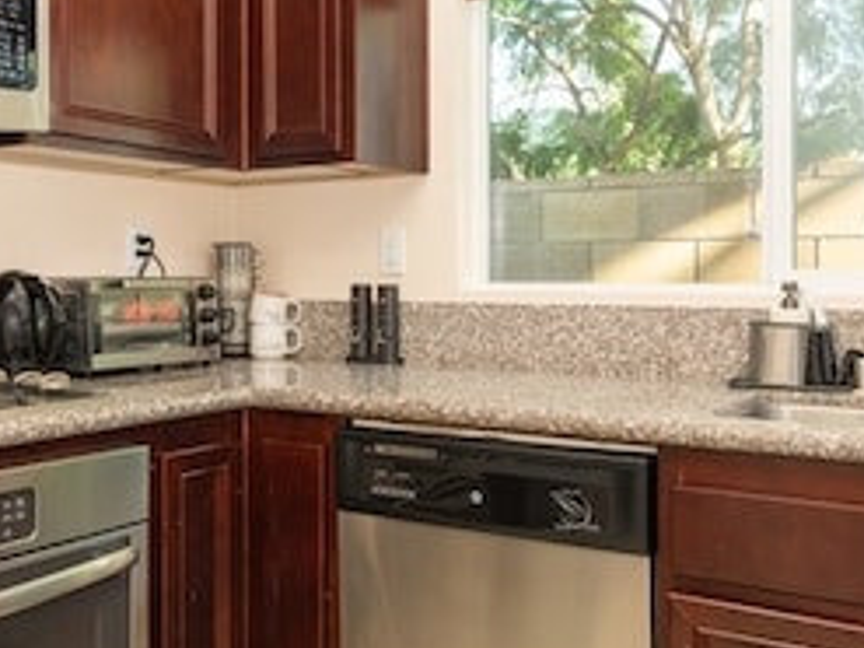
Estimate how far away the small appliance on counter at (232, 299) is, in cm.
276.4
